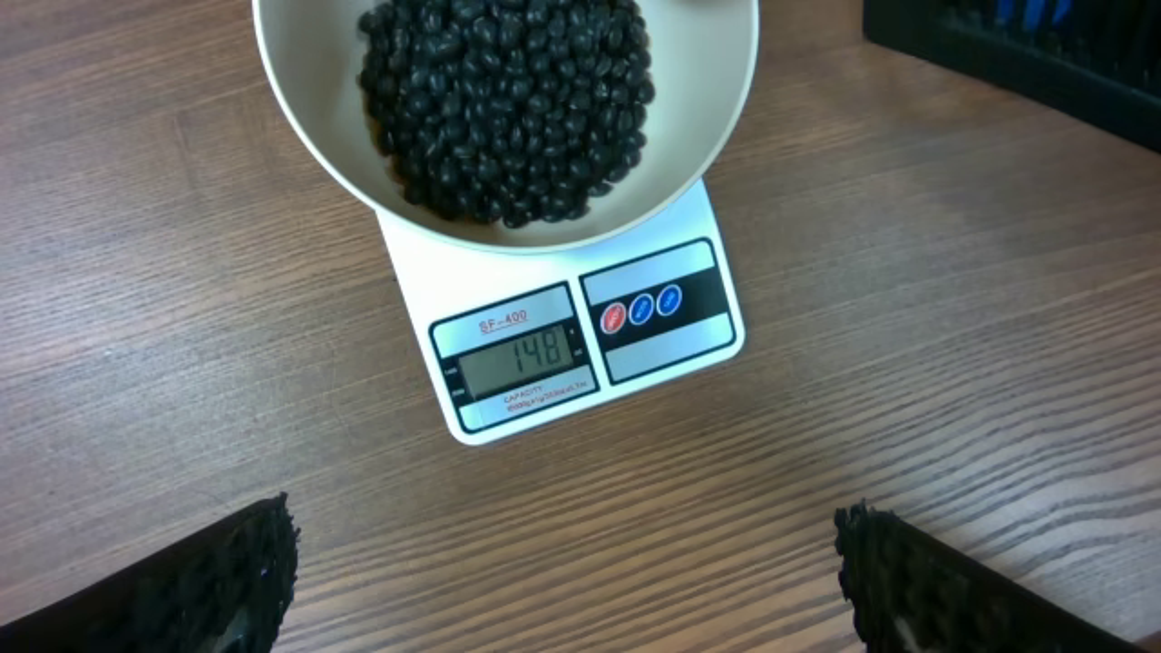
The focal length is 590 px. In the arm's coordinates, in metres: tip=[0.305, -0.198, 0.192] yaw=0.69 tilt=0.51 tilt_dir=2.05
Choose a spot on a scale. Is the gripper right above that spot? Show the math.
Scale: pixel (543, 409)
Where the gripper would land: (535, 413)
Gap right in the image ≈ 0.004 m
Gap up in the image ≈ 0.002 m
Image right, in the arm's axes = (cos(yaw), sin(yaw)) = (cos(0.69), sin(0.69)) = (0.771, 0.637)
Image up, in the arm's axes = (-sin(yaw), cos(yaw)) = (-0.637, 0.771)
Move = gap right × image right + gap up × image up = 0.004 × (0.771, 0.637) + 0.002 × (-0.637, 0.771) = (0.002, 0.004) m
Target = tip + move = (0.305, -0.198) + (0.002, 0.004) = (0.307, -0.194) m
Length of the move = √(0.002² + 0.004²) = 0.004 m
Lined up (within 0.02 m)? 0.004 < 0.02, so yes
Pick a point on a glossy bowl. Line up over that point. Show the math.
Glossy bowl: pixel (715, 109)
Where the gripper would land: (535, 413)
Gap right in the image ≈ 0.062 m
Gap up in the image ≈ 0.119 m
Image right, in the arm's axes = (cos(yaw), sin(yaw)) = (cos(0.69), sin(0.69)) = (0.771, 0.637)
Image up, in the arm's axes = (-sin(yaw), cos(yaw)) = (-0.637, 0.771)
Move = gap right × image right + gap up × image up = 0.062 × (0.771, 0.637) + 0.119 × (-0.637, 0.771) = (-0.028, 0.131) m
Target = tip + move = (0.305, -0.198) + (-0.028, 0.131) = (0.277, -0.067) m
Length of the move = √((-0.028)² + 0.131²) = 0.134 m
Lined up before the move (within 0.02 m)? 0.134 ≥ 0.02, so no
